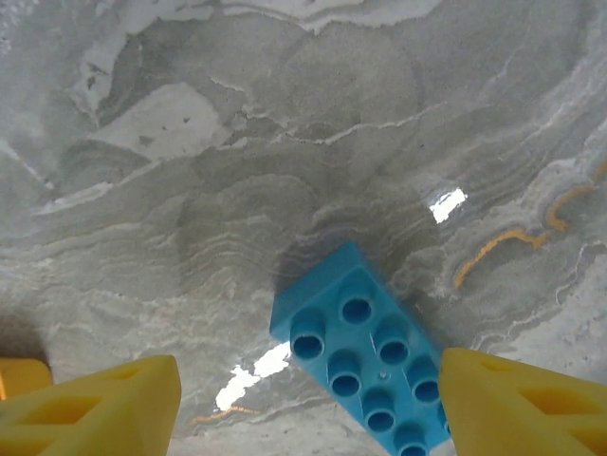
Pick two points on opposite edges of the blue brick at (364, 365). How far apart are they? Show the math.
Real size ≈ 3.0 cm
Endpoints: (330, 393), (417, 323)
Apparent size = √((417 − 330)² + (393 − 323)²) = 112 px
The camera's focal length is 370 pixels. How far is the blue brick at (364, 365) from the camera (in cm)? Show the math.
Distance from the camera = focal length × real size / apparent size = 370 × 3.0 / 112 = 9.9 cm
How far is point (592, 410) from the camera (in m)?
0.063
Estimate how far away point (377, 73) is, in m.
0.098
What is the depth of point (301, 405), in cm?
13.0
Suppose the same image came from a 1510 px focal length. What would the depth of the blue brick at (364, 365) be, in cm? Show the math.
Distance from the camera = focal length × real size / apparent size = 1510 × 3.0 / 112 = 40.4 cm
